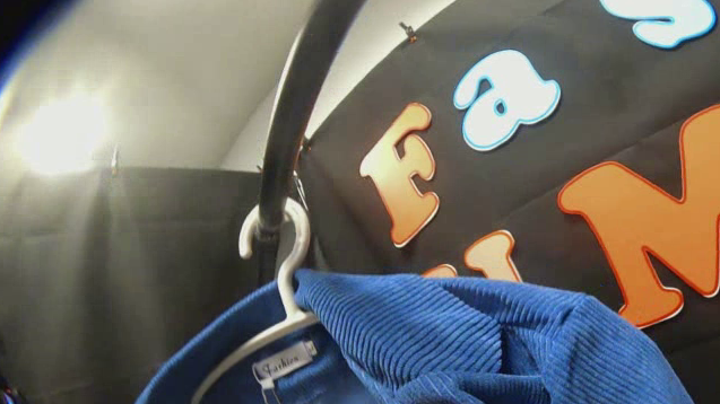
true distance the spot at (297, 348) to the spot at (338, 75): 1.281 meters
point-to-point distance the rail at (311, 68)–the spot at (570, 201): 0.582 meters
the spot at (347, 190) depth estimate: 1.096 meters
